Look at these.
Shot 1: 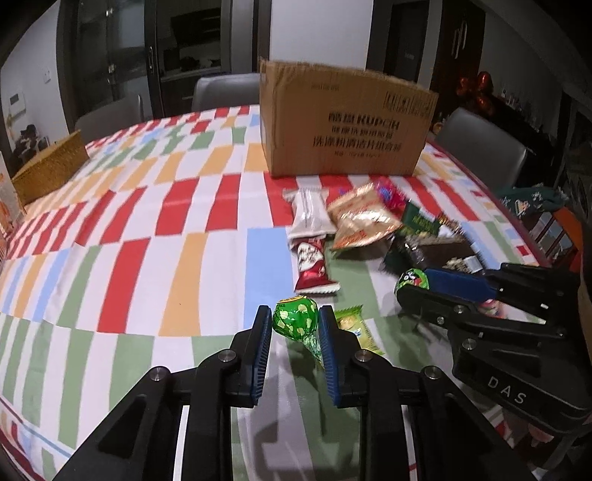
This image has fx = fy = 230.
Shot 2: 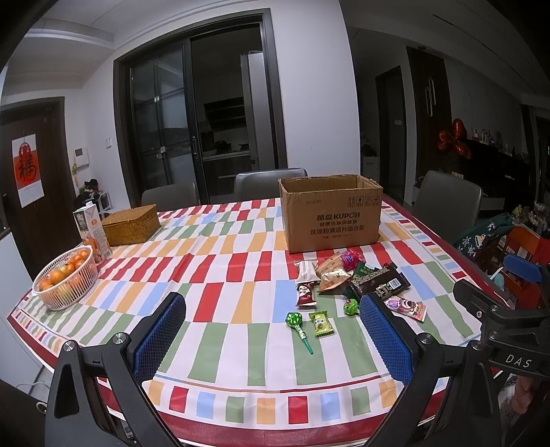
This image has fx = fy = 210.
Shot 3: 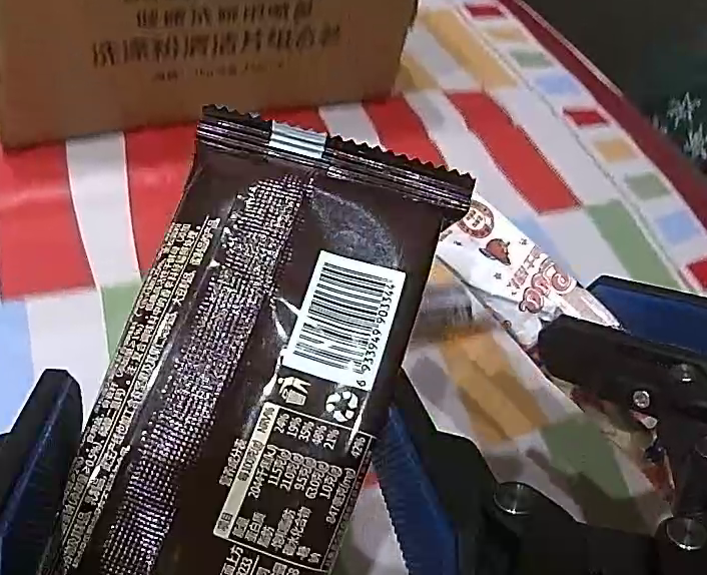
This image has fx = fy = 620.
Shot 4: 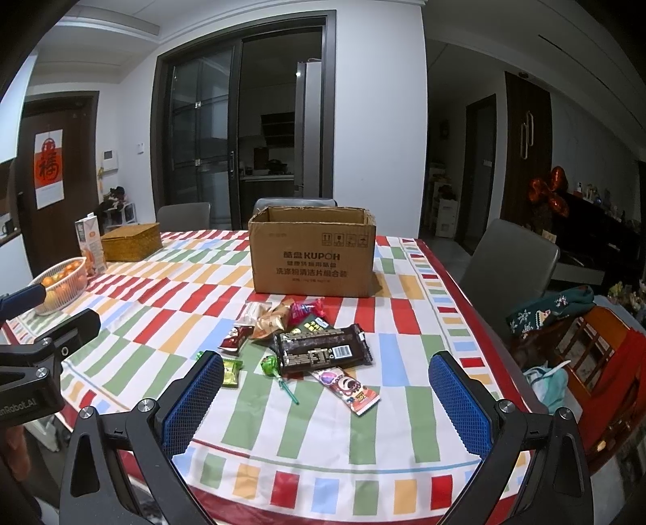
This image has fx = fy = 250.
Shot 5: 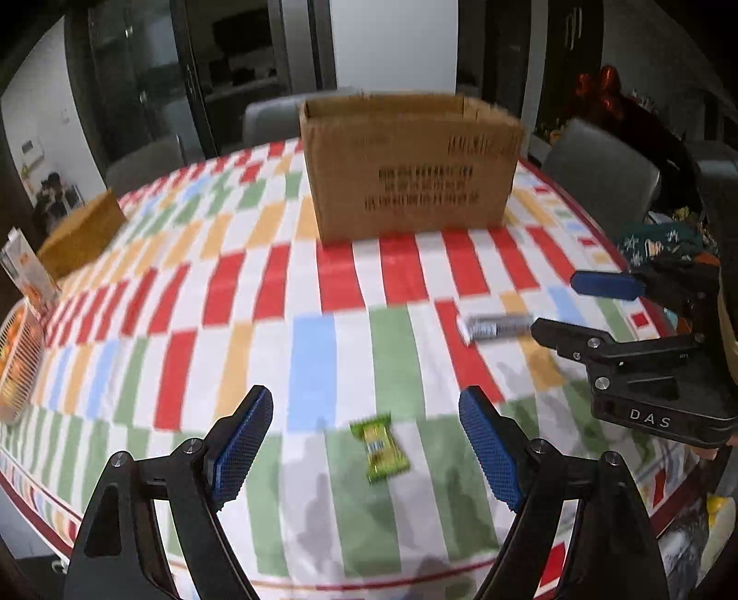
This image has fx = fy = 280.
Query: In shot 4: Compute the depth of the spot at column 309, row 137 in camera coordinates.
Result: 156.6 cm
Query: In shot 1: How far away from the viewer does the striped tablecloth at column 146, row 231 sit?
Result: 22.1 cm
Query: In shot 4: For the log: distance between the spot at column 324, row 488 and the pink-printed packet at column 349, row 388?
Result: 12.7 cm
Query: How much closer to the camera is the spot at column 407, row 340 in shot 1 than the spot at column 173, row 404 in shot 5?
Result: 5.7 cm
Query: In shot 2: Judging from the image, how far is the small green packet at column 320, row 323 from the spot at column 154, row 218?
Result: 69.8 cm
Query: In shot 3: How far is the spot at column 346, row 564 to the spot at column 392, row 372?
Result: 12.1 cm
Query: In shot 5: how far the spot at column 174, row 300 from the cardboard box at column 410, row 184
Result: 30.3 cm
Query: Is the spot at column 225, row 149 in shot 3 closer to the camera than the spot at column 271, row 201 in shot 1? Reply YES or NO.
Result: YES
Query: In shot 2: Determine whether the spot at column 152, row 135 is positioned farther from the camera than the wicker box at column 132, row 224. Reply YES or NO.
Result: YES
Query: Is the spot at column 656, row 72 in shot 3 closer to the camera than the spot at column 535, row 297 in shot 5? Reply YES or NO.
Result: NO
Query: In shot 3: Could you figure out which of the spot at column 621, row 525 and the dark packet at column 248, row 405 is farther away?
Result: the spot at column 621, row 525
